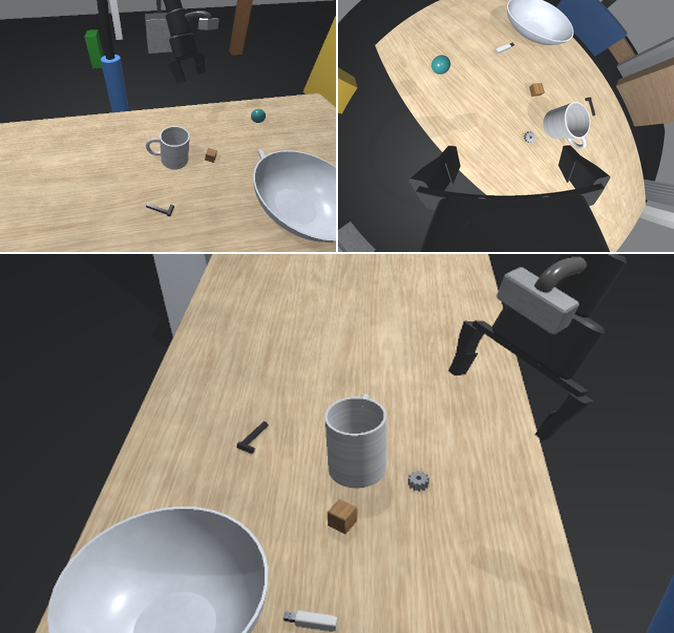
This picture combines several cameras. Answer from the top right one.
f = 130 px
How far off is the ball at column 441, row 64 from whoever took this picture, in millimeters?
approximately 220 mm
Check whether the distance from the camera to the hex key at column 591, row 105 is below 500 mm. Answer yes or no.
yes
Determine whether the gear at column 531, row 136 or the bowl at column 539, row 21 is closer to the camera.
the gear
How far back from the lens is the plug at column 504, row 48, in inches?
approximately 11.0 in
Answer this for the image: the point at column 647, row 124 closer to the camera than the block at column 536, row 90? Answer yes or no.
no
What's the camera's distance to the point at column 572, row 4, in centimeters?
approximately 95.0 cm
